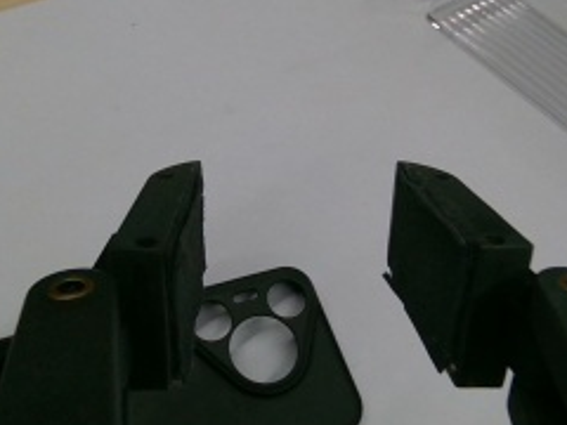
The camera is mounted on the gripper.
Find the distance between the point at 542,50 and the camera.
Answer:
38.6 cm
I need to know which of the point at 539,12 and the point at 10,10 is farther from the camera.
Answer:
The point at 539,12
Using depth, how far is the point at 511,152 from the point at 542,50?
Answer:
11.6 cm
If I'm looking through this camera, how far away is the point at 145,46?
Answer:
32.1 cm
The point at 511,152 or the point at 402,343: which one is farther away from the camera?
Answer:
The point at 511,152
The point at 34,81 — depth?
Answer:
29.0 cm
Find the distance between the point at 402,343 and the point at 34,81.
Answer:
24.7 cm
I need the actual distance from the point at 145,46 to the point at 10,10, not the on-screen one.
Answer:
8.9 cm
